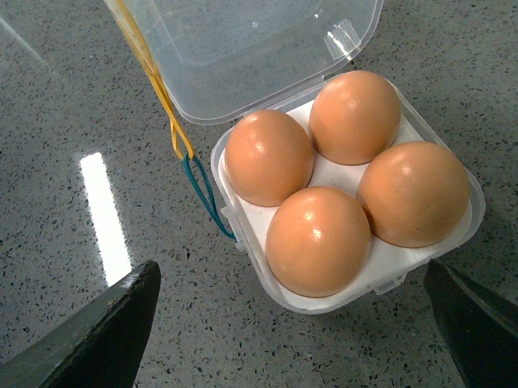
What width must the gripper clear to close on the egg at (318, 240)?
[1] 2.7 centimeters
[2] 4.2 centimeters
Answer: [2] 4.2 centimeters
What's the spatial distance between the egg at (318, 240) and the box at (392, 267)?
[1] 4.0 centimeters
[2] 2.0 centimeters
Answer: [1] 4.0 centimeters
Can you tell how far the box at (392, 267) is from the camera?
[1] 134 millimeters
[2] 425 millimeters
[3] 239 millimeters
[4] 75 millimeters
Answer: [1] 134 millimeters
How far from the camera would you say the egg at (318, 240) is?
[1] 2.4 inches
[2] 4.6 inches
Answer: [2] 4.6 inches
